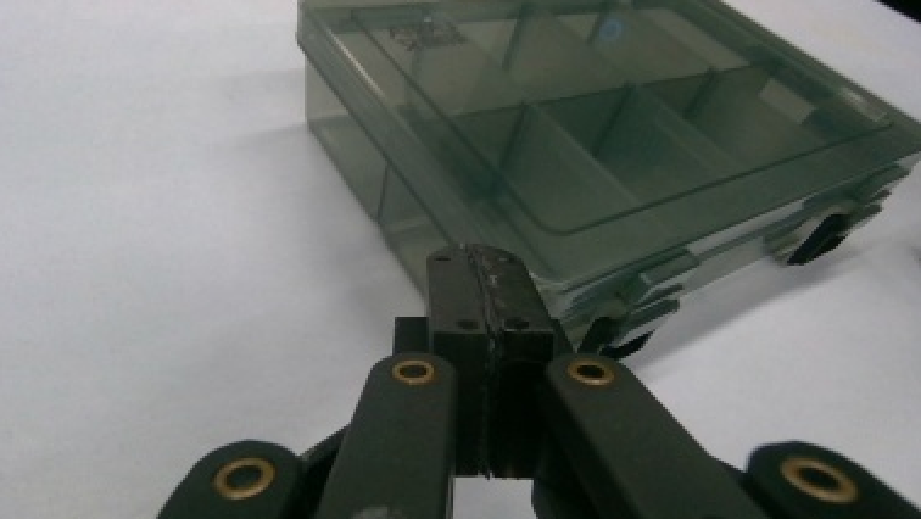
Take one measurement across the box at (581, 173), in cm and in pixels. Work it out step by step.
Real size: about 19.8 cm
Opposite edges: (342, 173), (907, 173)
Apparent size = 907 - 342 = 565 px
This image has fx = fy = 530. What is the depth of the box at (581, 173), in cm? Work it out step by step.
Depth = focal length * real size / apparent size = 530 * 19.8 / 565 = 18.6 cm
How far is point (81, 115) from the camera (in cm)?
18.7
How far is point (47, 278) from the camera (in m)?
0.144
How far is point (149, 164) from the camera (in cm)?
17.7
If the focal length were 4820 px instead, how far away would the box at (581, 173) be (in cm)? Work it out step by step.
Depth = focal length * real size / apparent size = 4820 * 19.8 / 565 = 168.9 cm
